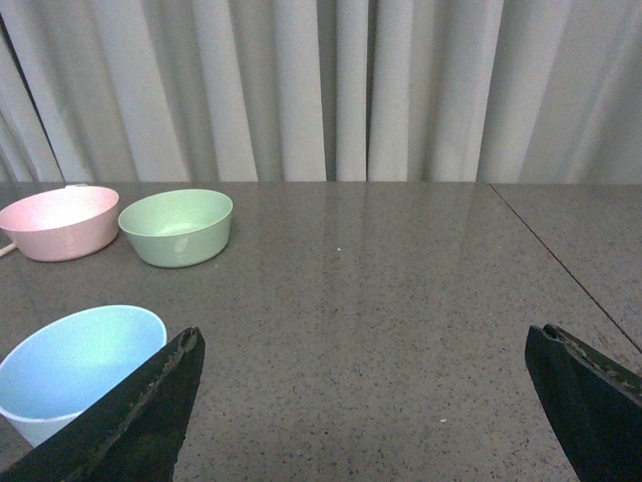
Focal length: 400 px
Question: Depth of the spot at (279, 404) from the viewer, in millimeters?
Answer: 268

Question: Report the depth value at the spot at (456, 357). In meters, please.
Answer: 0.302

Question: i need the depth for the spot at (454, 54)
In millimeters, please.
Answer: 541

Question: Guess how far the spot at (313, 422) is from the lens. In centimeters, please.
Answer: 25.7

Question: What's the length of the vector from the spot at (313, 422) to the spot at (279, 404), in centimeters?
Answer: 2.7

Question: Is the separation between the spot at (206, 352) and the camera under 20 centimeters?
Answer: no

